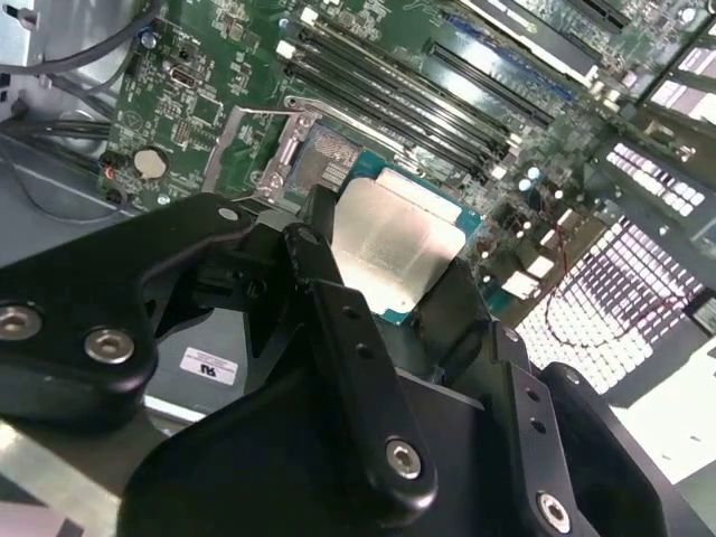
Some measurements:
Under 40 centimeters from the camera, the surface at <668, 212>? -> Yes.
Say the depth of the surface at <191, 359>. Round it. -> Looks like 24 centimeters.
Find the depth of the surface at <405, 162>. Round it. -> Around 29 centimeters.
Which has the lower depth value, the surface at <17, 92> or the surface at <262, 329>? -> I'd say the surface at <262, 329>.
